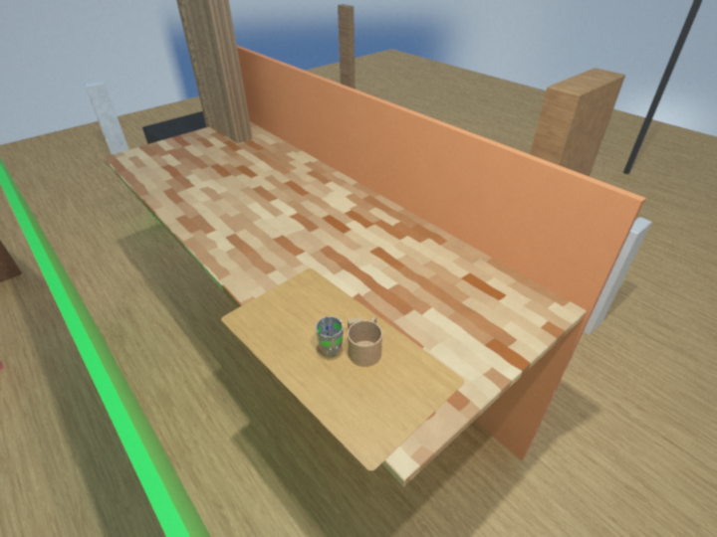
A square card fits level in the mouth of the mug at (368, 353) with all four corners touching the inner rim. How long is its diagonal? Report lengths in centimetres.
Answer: 7.8
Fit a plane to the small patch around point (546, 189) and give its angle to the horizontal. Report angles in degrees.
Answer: 90
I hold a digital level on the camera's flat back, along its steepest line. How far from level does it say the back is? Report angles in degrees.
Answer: 50
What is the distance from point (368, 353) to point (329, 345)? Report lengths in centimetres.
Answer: 9.6
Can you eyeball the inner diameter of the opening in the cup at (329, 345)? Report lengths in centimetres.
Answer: 6.1
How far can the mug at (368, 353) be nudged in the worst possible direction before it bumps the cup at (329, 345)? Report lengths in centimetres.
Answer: 1.1
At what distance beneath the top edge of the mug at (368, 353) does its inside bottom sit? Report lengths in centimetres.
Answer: 7.3
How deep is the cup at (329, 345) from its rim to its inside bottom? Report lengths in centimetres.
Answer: 8.7
